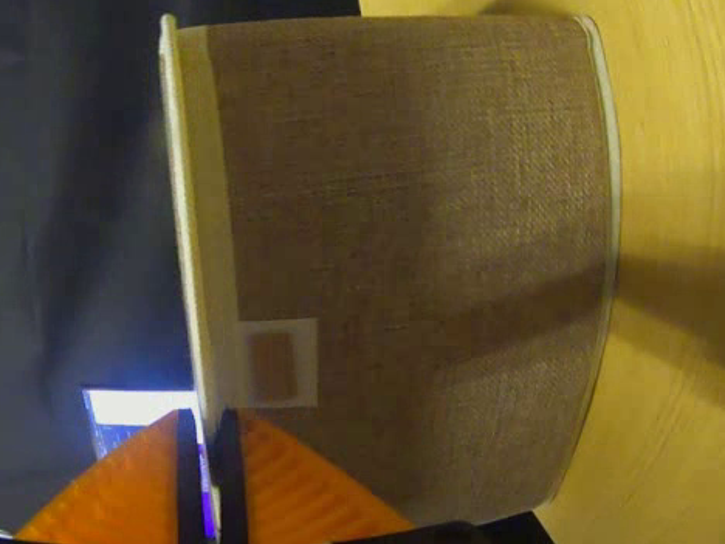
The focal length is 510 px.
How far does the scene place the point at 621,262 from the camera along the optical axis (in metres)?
0.198

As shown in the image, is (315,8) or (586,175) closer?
(586,175)

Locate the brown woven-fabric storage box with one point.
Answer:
(415, 247)

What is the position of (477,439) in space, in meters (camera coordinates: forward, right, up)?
(0.203, 0.053, -0.081)

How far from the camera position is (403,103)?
0.478 feet

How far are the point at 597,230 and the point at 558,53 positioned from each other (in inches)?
3.05

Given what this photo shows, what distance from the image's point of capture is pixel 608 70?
176mm

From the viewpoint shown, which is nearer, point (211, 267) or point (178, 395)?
point (211, 267)

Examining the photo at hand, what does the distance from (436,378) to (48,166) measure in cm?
106.3

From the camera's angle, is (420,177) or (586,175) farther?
(586,175)

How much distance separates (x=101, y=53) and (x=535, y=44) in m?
1.025

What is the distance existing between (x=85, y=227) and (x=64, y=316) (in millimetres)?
256

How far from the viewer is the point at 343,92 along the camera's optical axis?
0.454 feet

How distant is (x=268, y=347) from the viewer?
0.510 ft

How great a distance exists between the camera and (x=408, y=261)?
162 millimetres

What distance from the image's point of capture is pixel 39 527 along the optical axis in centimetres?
7.2

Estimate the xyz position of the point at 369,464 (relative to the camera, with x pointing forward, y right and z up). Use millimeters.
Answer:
(187, 7, -86)

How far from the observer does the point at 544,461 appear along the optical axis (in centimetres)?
22.9
